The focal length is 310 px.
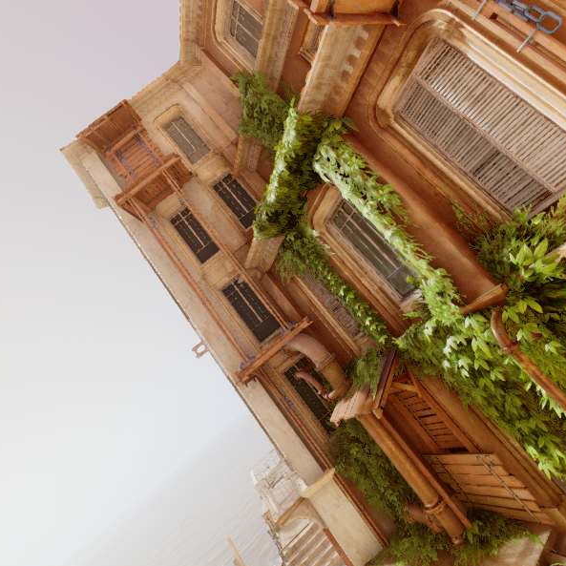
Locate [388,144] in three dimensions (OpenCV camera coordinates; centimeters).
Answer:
(180, -236, 512)

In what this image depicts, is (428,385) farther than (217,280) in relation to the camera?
No

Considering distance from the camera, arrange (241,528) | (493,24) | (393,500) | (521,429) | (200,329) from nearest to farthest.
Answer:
(493,24) < (521,429) < (393,500) < (200,329) < (241,528)

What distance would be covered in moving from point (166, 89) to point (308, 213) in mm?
10810

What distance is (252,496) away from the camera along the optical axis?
64.8m

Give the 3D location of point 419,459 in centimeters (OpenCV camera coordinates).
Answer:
(336, 434, 763)

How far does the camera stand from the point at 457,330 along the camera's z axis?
552cm

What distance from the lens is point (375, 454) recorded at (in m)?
9.19

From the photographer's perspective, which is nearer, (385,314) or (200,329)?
(385,314)

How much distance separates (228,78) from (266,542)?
50.8m

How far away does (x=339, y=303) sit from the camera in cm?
787

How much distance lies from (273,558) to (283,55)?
46.6 meters

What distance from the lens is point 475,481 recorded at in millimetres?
7222

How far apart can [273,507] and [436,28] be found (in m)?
12.9

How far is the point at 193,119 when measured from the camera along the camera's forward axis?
13125 mm

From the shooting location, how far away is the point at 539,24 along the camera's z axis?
10.3ft

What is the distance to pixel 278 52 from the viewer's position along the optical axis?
8580mm

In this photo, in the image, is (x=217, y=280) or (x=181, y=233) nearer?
(x=217, y=280)

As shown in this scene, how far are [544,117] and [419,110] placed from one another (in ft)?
5.48

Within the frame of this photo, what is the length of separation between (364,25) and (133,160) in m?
11.5

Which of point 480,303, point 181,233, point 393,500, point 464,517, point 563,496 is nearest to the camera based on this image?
point 480,303

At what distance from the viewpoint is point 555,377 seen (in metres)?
4.44

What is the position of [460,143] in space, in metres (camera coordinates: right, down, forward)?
(2.79, -2.20, 4.73)
